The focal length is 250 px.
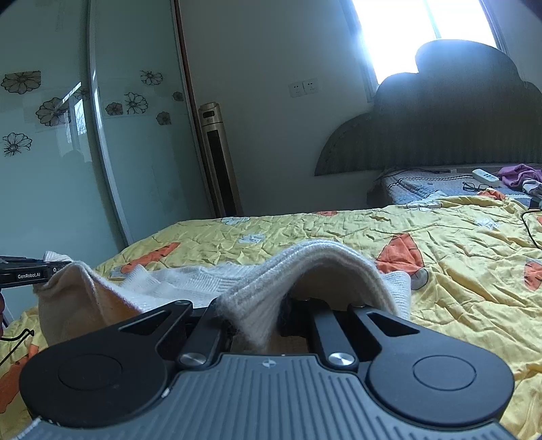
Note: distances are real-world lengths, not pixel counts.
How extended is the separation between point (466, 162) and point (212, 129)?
59.85 inches

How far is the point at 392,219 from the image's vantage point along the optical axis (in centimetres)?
56.8

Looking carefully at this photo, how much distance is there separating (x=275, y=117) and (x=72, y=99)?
3.726ft

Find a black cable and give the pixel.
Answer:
(530,235)

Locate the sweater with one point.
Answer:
(312,267)

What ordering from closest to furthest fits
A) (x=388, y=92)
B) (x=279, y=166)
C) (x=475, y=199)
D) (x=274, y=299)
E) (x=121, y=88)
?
(x=274, y=299), (x=475, y=199), (x=121, y=88), (x=388, y=92), (x=279, y=166)

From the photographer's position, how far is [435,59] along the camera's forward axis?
948 mm

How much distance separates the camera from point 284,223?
27.30 inches

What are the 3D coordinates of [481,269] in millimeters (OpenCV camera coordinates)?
(326, 65, 277)

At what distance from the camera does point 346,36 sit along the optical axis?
1.119 metres

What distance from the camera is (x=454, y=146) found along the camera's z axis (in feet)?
3.618

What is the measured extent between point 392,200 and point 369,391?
0.988 meters

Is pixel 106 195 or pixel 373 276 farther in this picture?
pixel 106 195

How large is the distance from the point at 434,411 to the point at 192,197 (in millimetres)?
1639

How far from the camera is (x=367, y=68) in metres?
1.168

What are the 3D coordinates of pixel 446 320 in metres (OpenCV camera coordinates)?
(0.213, 0.111, 0.230)

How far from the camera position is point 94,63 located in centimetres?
79.1

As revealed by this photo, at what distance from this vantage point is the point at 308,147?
142.7 cm

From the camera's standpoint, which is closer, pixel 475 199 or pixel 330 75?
pixel 475 199
